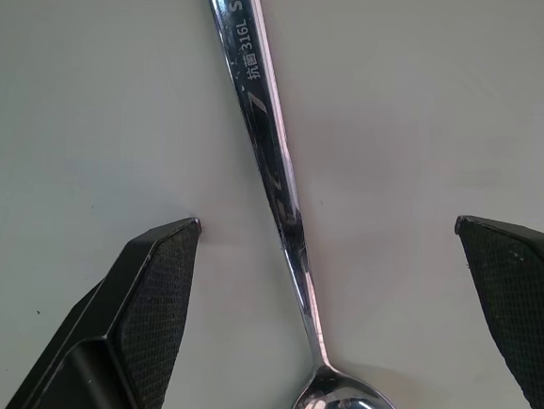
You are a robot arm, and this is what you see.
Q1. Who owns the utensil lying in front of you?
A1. I can't tell who owns it from the photo.

Q2. farther from camera: point (390, 331) than point (231, 60)? True or false?
A2. true

Q3. Depth order question: does point (182, 244) come after point (304, 268) going away from the camera? True or false?
A3. false

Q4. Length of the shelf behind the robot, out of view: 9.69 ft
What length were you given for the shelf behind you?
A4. 9.69 ft

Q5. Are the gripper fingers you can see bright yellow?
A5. No, the gripper fingers I can see are black.

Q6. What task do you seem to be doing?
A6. Reaching to pick up a spoon

